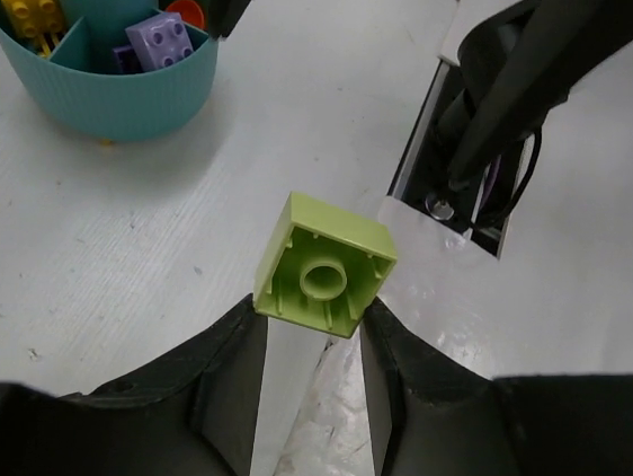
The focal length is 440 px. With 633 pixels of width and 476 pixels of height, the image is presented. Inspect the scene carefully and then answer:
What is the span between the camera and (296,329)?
35.0cm

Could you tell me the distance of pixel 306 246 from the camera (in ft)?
0.42

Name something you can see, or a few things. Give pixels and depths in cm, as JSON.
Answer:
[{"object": "yellow brick", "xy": [27, 3], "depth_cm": 29.6}, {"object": "purple brick", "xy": [157, 37], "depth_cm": 29.2}]

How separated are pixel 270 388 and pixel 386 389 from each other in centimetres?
26.9

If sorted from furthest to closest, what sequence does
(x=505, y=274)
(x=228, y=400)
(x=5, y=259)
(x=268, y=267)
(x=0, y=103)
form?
1. (x=505, y=274)
2. (x=0, y=103)
3. (x=5, y=259)
4. (x=268, y=267)
5. (x=228, y=400)

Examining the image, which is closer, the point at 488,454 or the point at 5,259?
the point at 488,454

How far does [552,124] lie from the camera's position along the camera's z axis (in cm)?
51.9

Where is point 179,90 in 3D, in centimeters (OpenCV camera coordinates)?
(-9.8, -10.5, 32.1)

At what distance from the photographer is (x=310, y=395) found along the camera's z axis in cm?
33.2

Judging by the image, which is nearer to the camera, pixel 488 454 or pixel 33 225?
pixel 488 454

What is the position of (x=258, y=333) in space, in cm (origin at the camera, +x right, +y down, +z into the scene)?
(-1.8, 2.9, 13.3)

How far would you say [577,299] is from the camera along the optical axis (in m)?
0.43

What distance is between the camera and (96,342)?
0.31 meters

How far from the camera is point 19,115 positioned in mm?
354

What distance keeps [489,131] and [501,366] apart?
318mm

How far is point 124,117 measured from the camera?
0.32 m

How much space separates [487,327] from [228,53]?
0.36 meters

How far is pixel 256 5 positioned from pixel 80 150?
0.24 m
